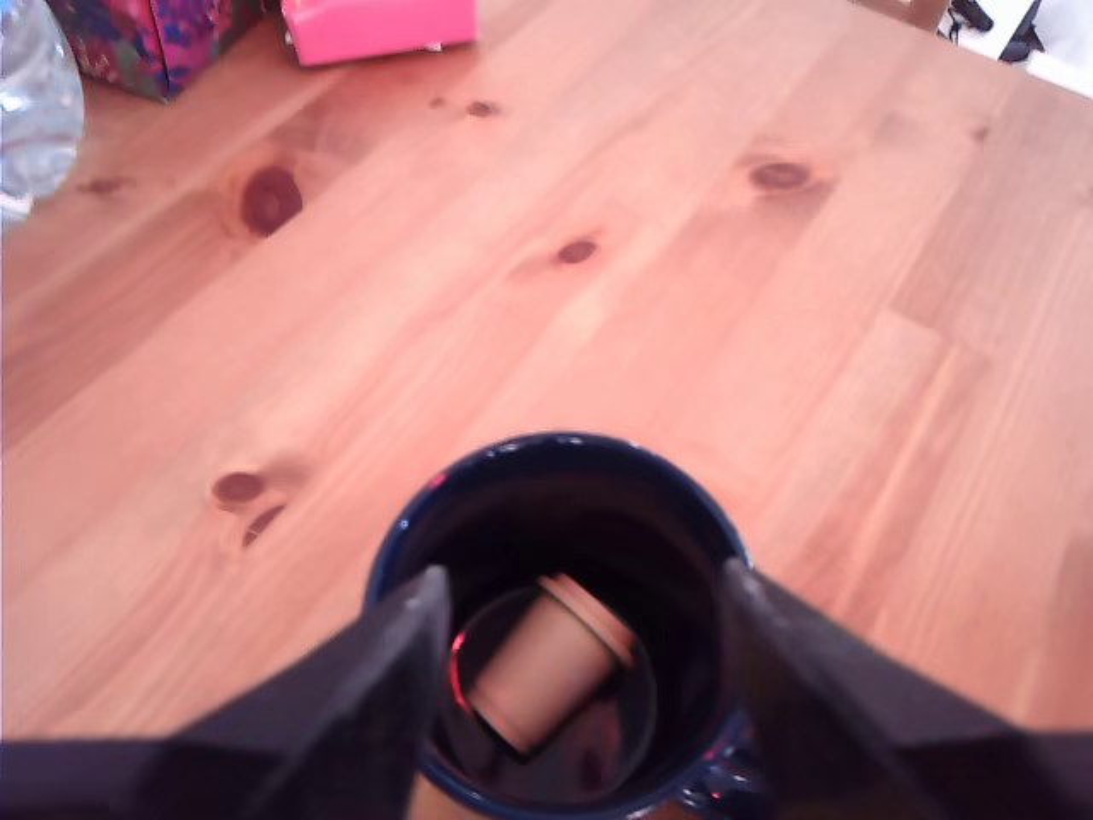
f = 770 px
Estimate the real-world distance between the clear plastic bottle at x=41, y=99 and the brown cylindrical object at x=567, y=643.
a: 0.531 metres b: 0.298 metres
b
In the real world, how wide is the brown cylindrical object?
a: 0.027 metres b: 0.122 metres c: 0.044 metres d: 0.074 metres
a
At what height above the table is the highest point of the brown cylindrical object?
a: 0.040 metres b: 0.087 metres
a
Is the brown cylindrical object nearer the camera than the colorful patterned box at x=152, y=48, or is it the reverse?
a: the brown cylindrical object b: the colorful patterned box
a
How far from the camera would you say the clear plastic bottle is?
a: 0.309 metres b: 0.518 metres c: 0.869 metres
a
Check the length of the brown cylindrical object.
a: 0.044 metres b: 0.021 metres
a
